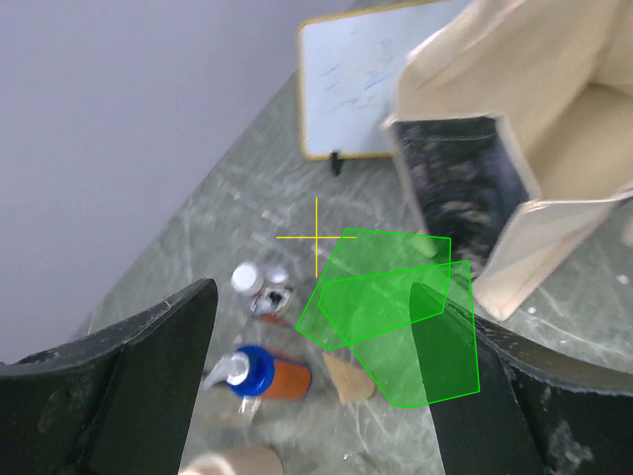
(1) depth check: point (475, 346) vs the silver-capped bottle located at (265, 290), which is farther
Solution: The silver-capped bottle located at (265, 290) is deeper.
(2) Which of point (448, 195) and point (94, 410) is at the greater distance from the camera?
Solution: Probably point (448, 195).
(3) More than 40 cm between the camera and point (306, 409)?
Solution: Yes.
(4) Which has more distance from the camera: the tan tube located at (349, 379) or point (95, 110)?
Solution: Point (95, 110), I'd say.
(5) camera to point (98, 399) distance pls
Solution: Depth: 7.2 cm.
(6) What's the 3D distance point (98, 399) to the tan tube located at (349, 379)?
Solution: I get 35.5 cm.
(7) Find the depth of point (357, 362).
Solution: The depth is 51.0 cm.
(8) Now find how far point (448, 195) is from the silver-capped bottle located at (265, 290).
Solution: Around 22.3 cm.
